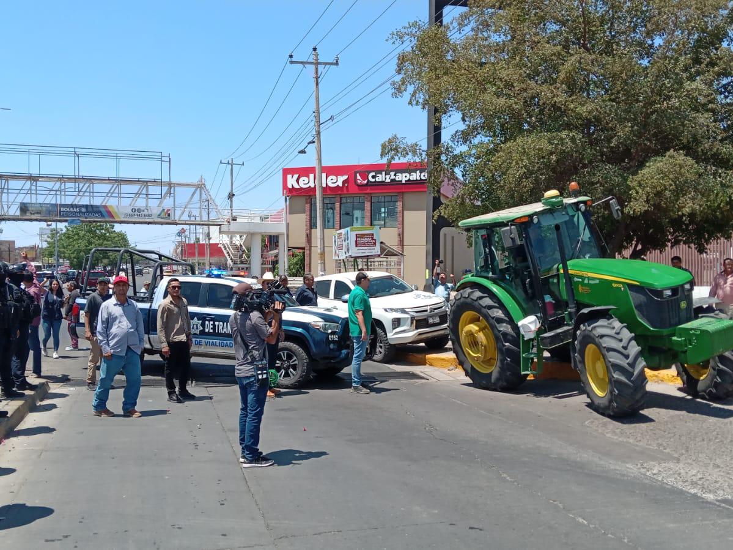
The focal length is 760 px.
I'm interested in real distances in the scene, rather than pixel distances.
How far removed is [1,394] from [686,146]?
12.5 metres

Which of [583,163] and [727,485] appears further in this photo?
[583,163]

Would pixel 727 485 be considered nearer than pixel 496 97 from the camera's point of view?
Yes

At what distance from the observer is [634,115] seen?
14.1 meters

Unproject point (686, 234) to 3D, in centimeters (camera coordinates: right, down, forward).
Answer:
(707, -89, 1701)

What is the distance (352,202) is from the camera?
1806 inches

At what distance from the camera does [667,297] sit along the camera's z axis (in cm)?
943

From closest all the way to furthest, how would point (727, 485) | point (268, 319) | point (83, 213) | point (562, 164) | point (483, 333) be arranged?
point (727, 485) < point (268, 319) < point (483, 333) < point (562, 164) < point (83, 213)

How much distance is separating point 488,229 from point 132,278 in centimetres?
771

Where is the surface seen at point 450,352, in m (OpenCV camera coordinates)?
(1.78, 1.63, 16.18)

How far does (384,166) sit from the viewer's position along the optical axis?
1762 inches

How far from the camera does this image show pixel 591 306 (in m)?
10.2

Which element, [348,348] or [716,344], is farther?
[348,348]

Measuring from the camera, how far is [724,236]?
55.9 ft

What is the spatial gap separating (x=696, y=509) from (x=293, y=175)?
41.8 m

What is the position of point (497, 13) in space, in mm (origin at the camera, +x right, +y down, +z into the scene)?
(2713, -5429, 15876)

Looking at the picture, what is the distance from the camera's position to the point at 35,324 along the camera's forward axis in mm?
12963

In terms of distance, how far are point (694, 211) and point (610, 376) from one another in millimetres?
6598

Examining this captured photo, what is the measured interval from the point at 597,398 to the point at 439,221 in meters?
32.6

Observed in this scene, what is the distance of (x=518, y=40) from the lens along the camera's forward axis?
15.6m

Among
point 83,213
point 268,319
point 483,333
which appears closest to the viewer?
point 268,319

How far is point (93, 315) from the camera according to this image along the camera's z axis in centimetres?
1230

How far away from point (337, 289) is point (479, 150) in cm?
438
